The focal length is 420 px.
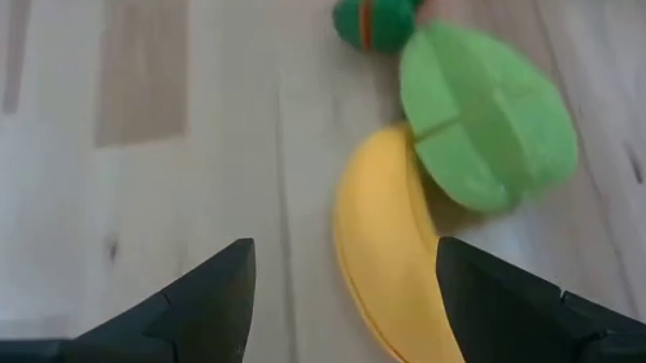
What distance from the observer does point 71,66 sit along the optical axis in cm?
20.9

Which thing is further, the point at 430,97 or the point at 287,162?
the point at 287,162

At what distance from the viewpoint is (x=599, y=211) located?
0.16 metres

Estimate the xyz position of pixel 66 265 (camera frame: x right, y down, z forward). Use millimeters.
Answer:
(-111, 36, 178)

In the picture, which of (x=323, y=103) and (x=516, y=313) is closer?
(x=516, y=313)

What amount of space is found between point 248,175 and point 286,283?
1.91 inches

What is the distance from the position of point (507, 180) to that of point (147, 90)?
0.16 m

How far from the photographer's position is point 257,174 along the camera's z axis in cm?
18.2

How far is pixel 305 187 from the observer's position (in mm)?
178

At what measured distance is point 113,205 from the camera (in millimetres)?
184

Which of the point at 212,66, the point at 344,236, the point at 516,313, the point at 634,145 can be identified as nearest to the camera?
the point at 516,313

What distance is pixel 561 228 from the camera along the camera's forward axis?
0.16m

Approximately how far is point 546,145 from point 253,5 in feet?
0.49

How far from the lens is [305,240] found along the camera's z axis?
171mm

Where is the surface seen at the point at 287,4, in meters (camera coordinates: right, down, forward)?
(-0.018, -0.087, 0.206)

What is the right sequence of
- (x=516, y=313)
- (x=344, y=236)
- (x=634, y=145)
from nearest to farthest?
1. (x=516, y=313)
2. (x=344, y=236)
3. (x=634, y=145)

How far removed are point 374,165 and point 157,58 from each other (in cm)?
12.7

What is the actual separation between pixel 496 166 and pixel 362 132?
0.06m

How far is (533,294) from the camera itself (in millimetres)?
73

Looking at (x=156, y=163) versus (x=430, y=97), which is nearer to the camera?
(x=430, y=97)

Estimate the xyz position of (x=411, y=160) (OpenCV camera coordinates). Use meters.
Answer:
(0.031, -0.008, 0.150)

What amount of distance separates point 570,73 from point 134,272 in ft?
0.66

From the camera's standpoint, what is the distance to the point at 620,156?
0.552 feet
